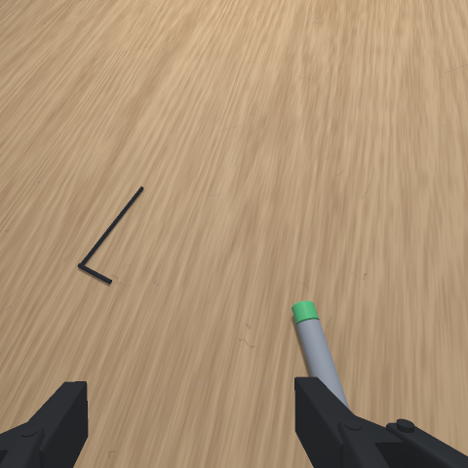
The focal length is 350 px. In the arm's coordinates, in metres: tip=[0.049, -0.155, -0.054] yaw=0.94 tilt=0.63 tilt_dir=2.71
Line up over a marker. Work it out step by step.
Marker: at (317, 347)
Spot straight below the gripper: (204, 418)
Error right in the picture ≈ 0.060 m
Error up in the picture ≈ 0.029 m
Picture right, in the arm's axes = (cos(yaw), sin(yaw)) = (cos(0.94), sin(0.94)) = (0.590, 0.808)
Picture up, in the arm's axes = (-sin(yaw), cos(yaw)) = (-0.808, 0.590)
Move = error right × picture right + error up × picture up = 0.060 × (0.590, 0.808) + 0.029 × (-0.808, 0.590) = (0.012, 0.066) m
Goal = tip + move = (0.049, -0.155) + (0.012, 0.066) = (0.061, -0.089) m
Length of the move = √(0.012² + 0.066²) = 0.067 m
Lined up before moving (within 0.02 m)? 0.067 ≥ 0.02, so no
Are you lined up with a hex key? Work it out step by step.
Hex key: at (103, 237)
Spot straight below the gripper: (204, 418)
Error right in the picture ≈ -0.065 m
Error up in the picture ≈ 0.115 m
Picture right, in the arm's axes = (cos(yaw), sin(yaw)) = (cos(0.94), sin(0.94)) = (0.590, 0.808)
Picture up, in the arm's axes = (-sin(yaw), cos(yaw)) = (-0.808, 0.590)
Move = error right × picture right + error up × picture up = -0.065 × (0.590, 0.808) + 0.115 × (-0.808, 0.590) = (-0.131, 0.015) m
Goal = tip + move = (0.049, -0.155) + (-0.131, 0.015) = (-0.082, -0.140) m
Length of the move = √((-0.131)² + 0.015²) = 0.132 m
Lined up (within 0.02 m)? 0.132 ≥ 0.02, so no
